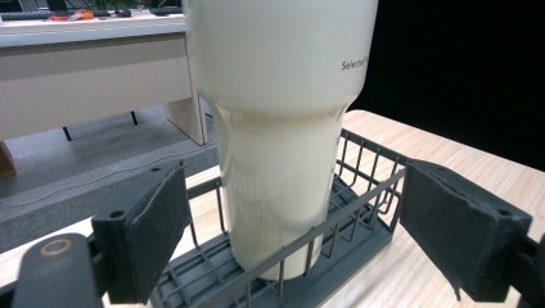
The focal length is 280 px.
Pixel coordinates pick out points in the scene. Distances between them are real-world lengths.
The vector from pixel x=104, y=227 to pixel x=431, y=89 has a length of 920 mm.
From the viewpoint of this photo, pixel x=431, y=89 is 807 mm away.
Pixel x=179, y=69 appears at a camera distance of 1499 mm.
